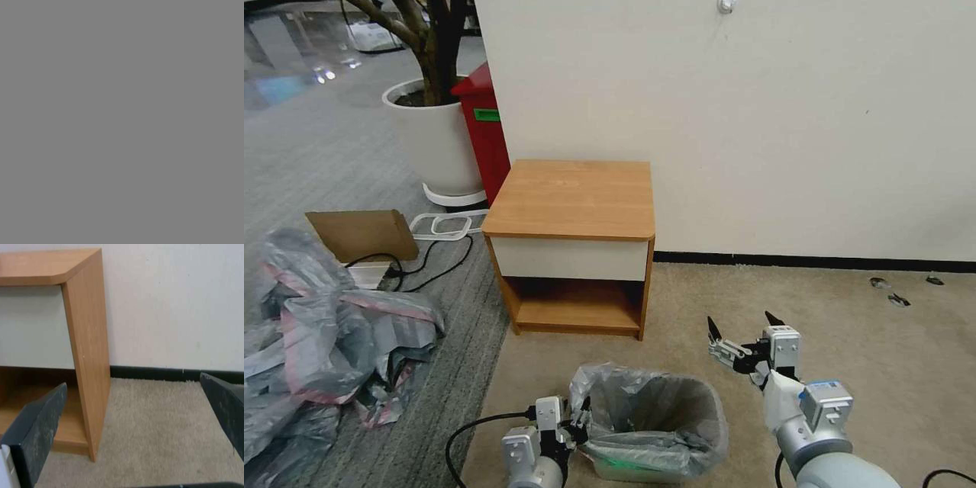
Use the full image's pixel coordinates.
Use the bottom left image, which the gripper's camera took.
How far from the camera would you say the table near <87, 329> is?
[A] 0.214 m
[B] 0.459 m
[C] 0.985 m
B
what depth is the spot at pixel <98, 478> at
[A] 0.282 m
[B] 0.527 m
B
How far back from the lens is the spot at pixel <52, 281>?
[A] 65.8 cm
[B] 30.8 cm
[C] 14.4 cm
B
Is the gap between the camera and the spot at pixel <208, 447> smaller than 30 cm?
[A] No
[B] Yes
A
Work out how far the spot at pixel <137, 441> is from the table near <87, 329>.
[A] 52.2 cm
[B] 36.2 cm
B
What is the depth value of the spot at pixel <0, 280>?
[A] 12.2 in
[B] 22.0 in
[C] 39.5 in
A
